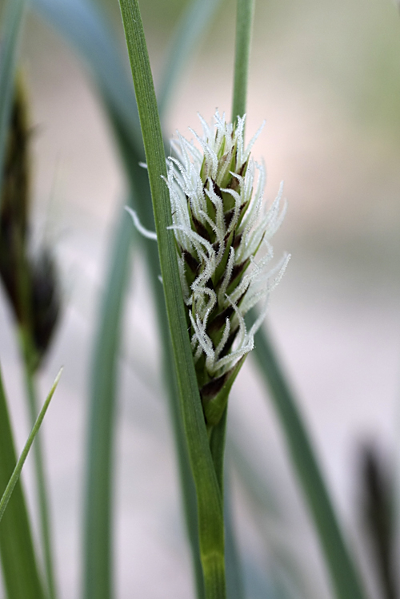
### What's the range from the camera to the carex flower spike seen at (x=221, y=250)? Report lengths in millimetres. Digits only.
52

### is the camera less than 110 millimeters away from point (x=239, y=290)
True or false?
true

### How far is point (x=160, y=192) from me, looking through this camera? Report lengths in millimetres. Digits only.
50

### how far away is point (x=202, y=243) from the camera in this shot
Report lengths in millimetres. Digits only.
52

